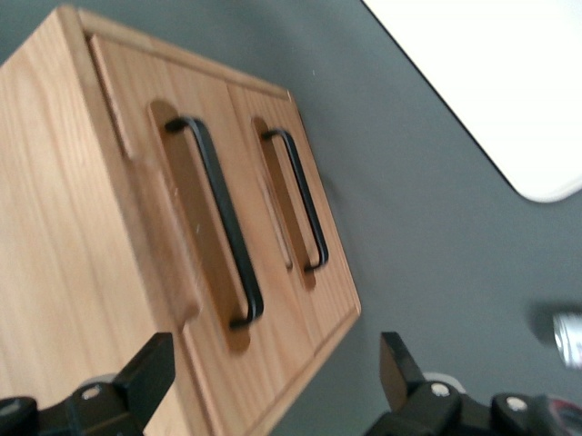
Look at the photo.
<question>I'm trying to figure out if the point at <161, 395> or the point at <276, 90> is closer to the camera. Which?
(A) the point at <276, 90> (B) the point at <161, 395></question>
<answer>(B) the point at <161, 395></answer>
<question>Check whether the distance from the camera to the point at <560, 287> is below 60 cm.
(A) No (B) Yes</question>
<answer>(B) Yes</answer>
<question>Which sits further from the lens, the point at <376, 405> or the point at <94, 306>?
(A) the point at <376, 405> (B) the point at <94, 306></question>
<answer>(A) the point at <376, 405></answer>
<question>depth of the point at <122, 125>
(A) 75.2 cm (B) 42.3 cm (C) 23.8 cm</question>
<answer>(C) 23.8 cm</answer>
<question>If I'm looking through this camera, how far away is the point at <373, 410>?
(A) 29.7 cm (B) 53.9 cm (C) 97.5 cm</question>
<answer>(B) 53.9 cm</answer>
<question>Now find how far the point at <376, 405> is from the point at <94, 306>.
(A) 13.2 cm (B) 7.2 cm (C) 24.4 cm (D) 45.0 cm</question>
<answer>(D) 45.0 cm</answer>
